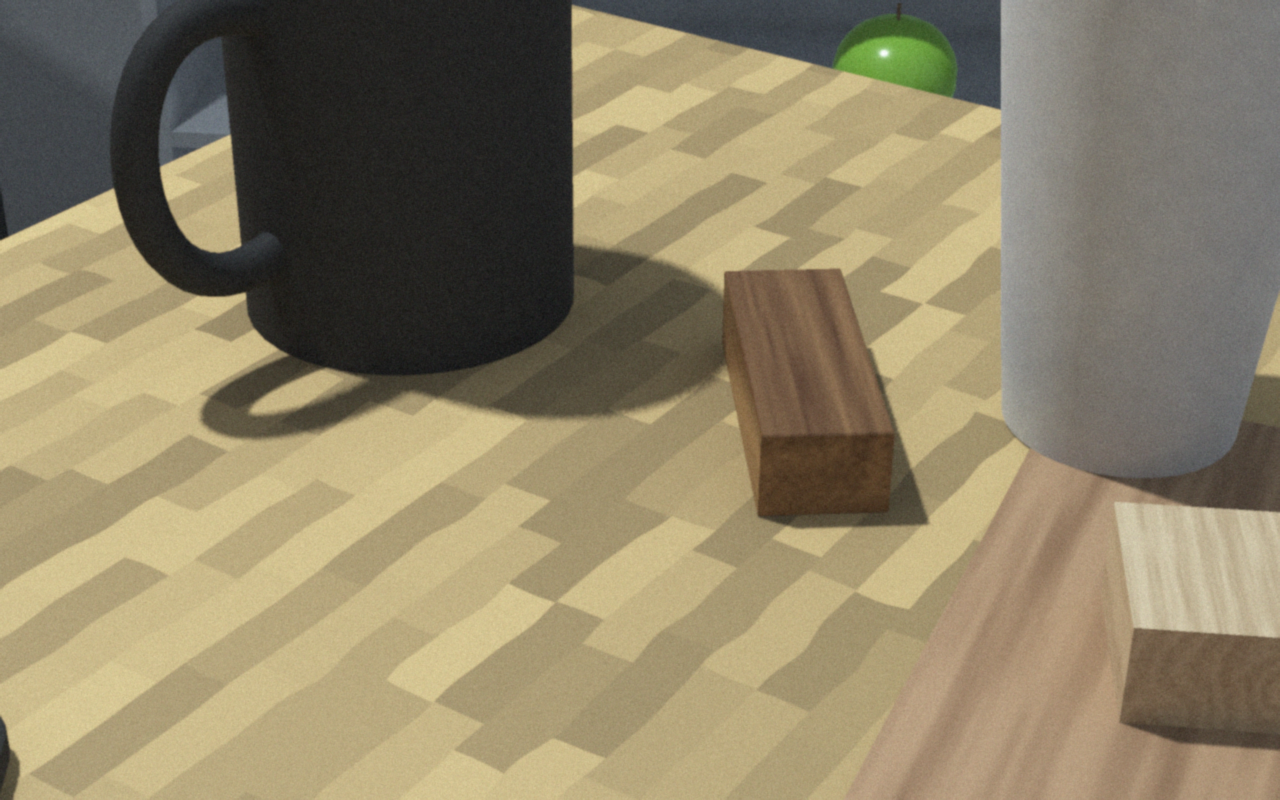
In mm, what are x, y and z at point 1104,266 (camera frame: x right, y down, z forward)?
(91, -26, 414)

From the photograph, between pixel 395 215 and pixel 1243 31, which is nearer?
pixel 1243 31

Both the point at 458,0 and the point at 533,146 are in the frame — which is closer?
the point at 458,0

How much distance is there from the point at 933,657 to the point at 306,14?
0.183 m

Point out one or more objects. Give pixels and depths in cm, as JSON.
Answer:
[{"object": "mug", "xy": [372, 174], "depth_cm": 45.1}]

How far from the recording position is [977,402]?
1.535 feet

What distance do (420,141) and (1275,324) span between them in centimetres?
20.7

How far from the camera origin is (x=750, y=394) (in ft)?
1.425

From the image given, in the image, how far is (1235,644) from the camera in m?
0.360

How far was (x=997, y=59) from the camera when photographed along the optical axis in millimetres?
1415

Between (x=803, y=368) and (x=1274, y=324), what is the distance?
0.429 feet

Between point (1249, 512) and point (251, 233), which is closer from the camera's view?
point (1249, 512)

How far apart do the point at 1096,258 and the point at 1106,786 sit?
4.32 inches

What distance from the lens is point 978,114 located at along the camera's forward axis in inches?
24.03

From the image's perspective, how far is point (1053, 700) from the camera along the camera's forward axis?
0.376m

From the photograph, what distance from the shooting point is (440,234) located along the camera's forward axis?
460mm

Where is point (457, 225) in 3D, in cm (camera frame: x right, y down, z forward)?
(-4.0, -3.8, 46.1)

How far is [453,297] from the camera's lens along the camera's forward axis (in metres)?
0.469
